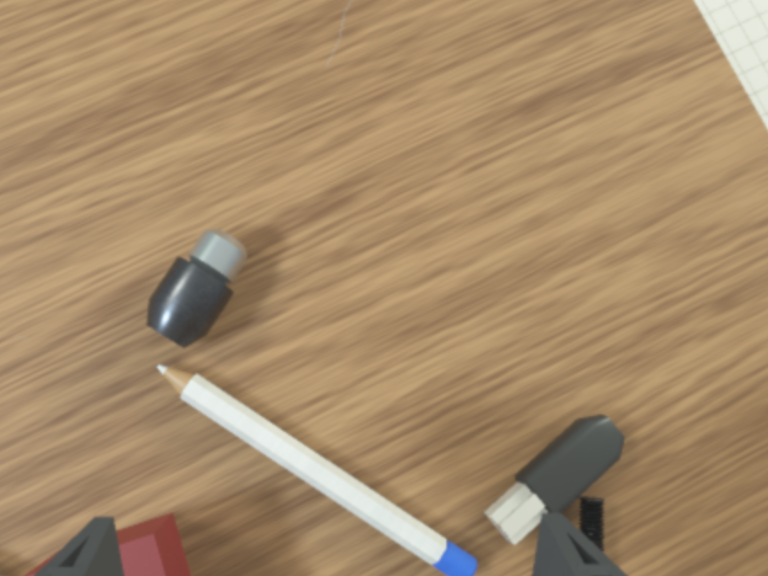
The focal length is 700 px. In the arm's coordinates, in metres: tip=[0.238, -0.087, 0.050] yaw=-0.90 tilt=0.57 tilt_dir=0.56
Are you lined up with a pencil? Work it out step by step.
Pencil: at (322, 475)
Where the gripper would land: (306, 489)
Error right in the image ≈ 0.005 m
Error up in the image ≈ 0.005 m
Image right, in the arm's axes = (cos(yaw), sin(yaw)) = (cos(-0.90), sin(-0.90)) = (0.622, -0.783)
Image up, in the arm's axes = (-sin(yaw), cos(yaw)) = (0.783, 0.622)
Move = error right × image right + error up × image up = 0.005 × (0.622, -0.783) + 0.005 × (0.783, 0.622) = (0.007, -0.001) m
Target = tip + move = (0.238, -0.087) + (0.007, -0.001) = (0.245, -0.088) m
Distance to move = √(0.007² + (-0.001)²) = 0.007 m
Lined up (within 0.02 m)? 0.007 < 0.02, so yes
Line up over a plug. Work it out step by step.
Plug: at (196, 288)
Where the gripper would land: (306, 489)
Error right in the image ≈ -0.033 m
Error up in the image ≈ 0.062 m
Image right, in the arm's axes = (cos(yaw), sin(yaw)) = (cos(-0.90), sin(-0.90)) = (0.622, -0.783)
Image up, in the arm's axes = (-sin(yaw), cos(yaw)) = (0.783, 0.622)
Move = error right × image right + error up × image up = -0.033 × (0.622, -0.783) + 0.062 × (0.783, 0.622) = (0.028, 0.064) m
Target = tip + move = (0.238, -0.087) + (0.028, 0.064) = (0.266, -0.023) m
Distance to move = √(0.028² + 0.064²) = 0.070 m
Lined up before the move (within 0.02 m)? 0.070 ≥ 0.02, so no
